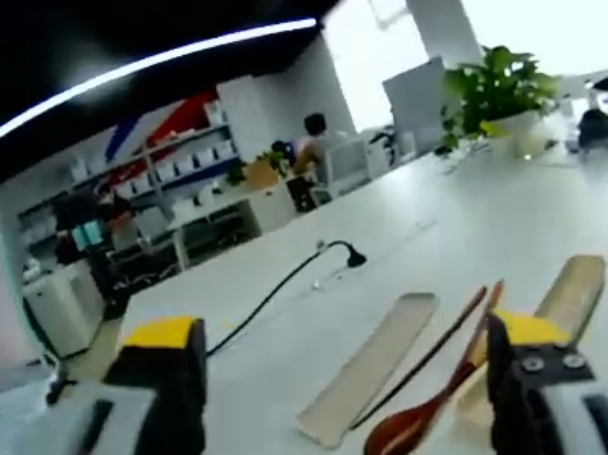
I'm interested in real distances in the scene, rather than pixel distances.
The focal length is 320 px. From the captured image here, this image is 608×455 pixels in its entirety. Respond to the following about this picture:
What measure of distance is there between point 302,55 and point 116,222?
375.6 cm

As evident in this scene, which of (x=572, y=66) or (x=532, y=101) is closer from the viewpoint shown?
(x=532, y=101)

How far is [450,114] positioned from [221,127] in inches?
171.47

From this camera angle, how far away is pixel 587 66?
51.87 inches

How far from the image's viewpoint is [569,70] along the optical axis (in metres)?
1.47

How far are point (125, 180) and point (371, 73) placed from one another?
3808 mm

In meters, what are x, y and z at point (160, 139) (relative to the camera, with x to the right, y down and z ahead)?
(-2.286, -1.286, 4.515)

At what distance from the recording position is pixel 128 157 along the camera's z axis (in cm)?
429.8

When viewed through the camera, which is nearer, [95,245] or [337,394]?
[337,394]

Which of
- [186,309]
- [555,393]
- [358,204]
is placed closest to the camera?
[555,393]

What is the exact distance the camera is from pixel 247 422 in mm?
296

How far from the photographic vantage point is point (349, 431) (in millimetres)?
244

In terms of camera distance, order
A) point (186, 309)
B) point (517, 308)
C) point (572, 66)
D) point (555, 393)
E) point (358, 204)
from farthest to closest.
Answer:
point (572, 66) > point (358, 204) > point (186, 309) > point (517, 308) > point (555, 393)

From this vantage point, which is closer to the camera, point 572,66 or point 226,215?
point 572,66

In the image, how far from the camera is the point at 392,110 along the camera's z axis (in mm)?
2862

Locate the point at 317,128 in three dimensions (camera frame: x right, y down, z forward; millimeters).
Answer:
(118, -916, 2863)

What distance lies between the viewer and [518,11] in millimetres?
1556

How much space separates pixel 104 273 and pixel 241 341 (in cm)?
376.4

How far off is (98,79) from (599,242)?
402.6 centimetres

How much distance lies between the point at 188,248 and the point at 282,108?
273.3 centimetres

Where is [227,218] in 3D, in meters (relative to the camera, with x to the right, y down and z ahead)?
(-1.093, -0.111, 4.490)

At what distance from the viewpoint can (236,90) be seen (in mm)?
4798

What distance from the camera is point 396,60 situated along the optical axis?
2985 mm
